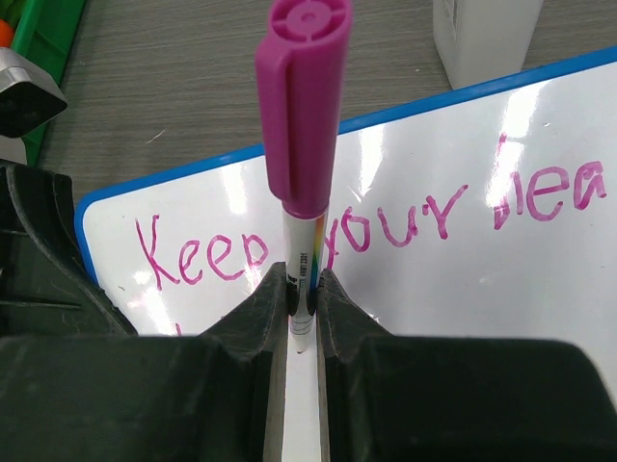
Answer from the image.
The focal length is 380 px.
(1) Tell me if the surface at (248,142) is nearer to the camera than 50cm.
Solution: Yes
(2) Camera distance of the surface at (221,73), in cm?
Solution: 37.9cm
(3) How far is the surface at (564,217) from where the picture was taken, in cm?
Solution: 14.2cm
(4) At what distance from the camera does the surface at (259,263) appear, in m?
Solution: 0.187m
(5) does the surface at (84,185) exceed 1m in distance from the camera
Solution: No
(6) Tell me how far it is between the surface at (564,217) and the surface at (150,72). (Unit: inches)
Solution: 16.4in
